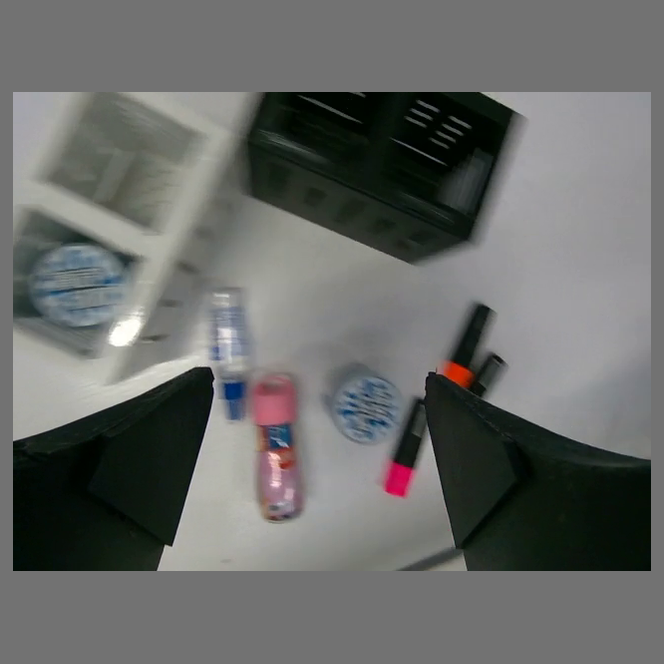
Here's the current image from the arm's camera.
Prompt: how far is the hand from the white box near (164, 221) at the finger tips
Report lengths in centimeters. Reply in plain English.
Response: Looks like 17.4 centimeters.

